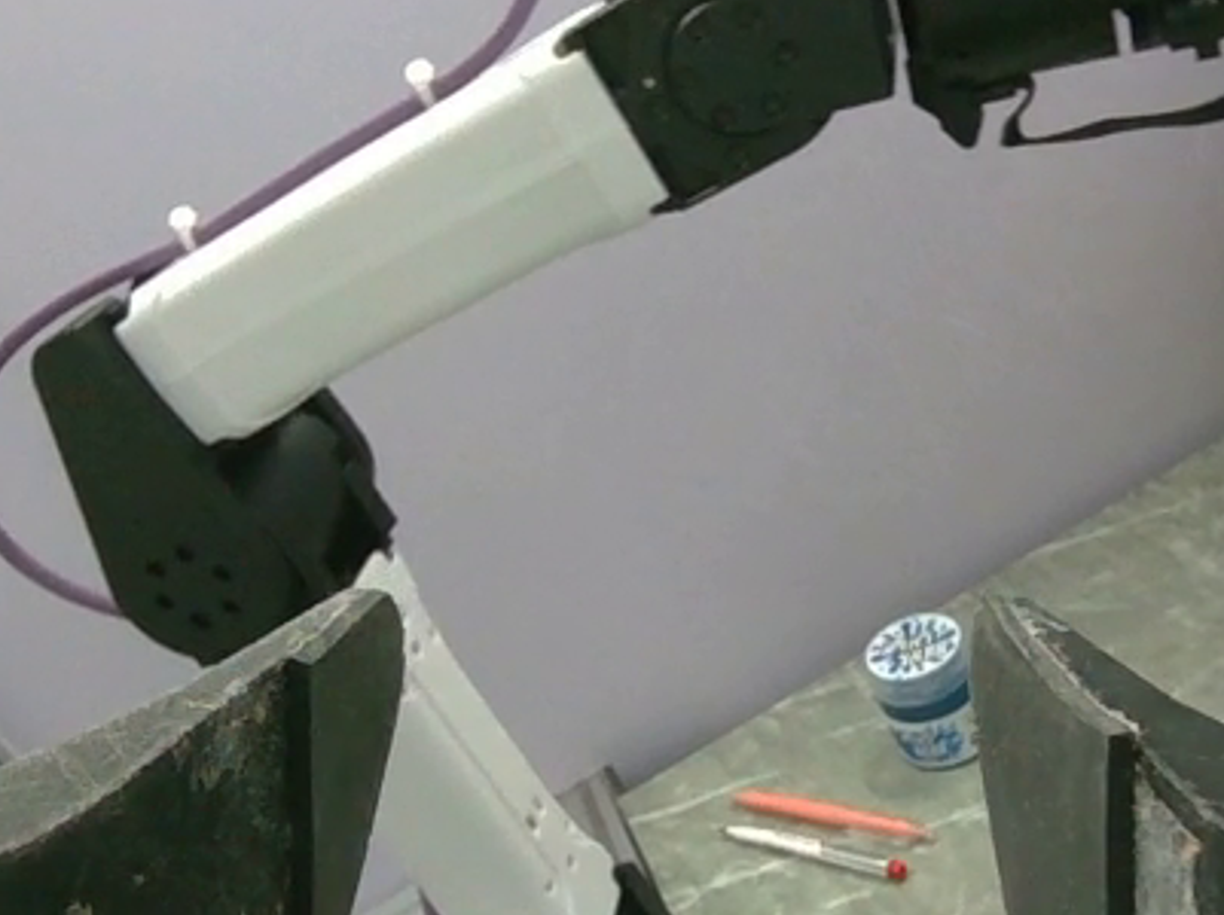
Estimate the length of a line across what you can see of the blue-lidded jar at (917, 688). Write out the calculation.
Actual size: about 8.7 cm
Edges: (909, 618), (926, 766)
Size in the image = sqrt((926 - 909)^2 + (766 - 618)^2) = 149 px
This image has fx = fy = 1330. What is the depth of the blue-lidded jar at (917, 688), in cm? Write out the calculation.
Depth = focal length * actual size / size in the image = 1330 * 8.7 / 149 = 77.7 cm
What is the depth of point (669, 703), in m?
0.90
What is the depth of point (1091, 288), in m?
0.91
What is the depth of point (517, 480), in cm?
81.2
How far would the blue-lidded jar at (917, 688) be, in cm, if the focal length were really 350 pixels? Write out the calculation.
Depth = focal length * actual size / size in the image = 350 * 8.7 / 149 = 20.4 cm
